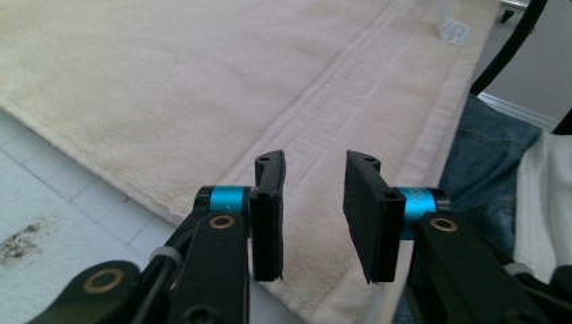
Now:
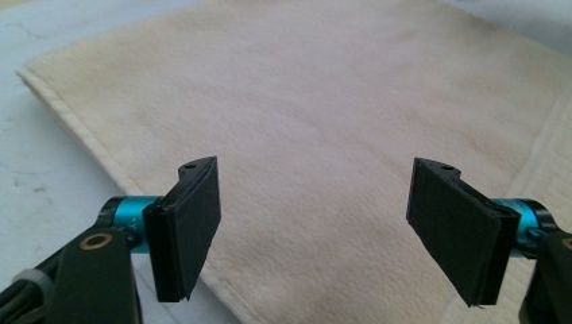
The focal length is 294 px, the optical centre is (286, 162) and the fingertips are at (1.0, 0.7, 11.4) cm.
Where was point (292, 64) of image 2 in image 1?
[161, 13]
